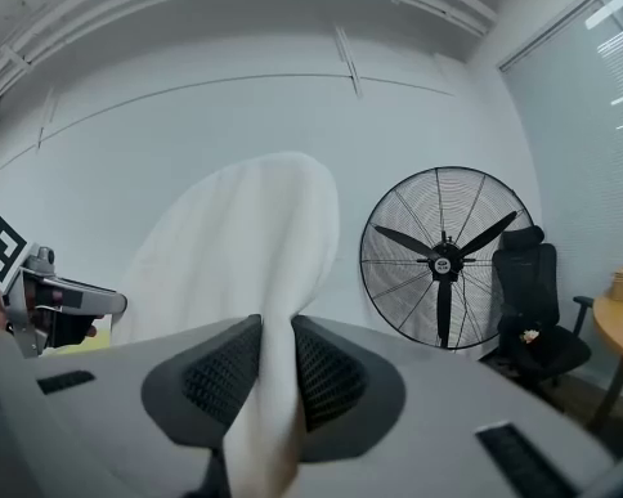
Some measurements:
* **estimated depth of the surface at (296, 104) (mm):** 924
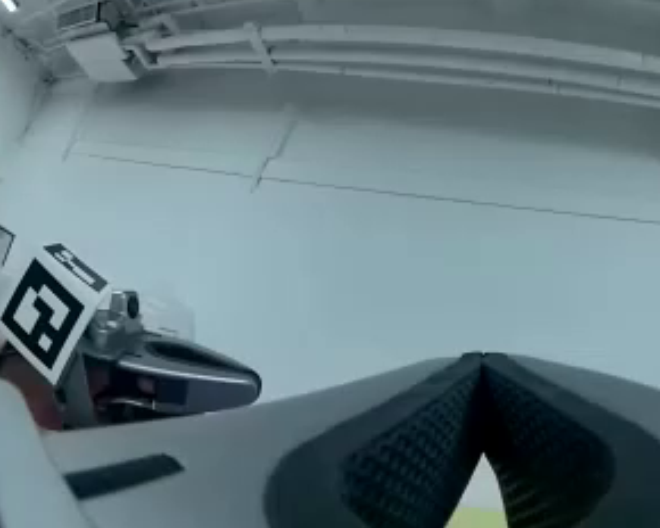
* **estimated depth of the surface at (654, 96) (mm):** 1074
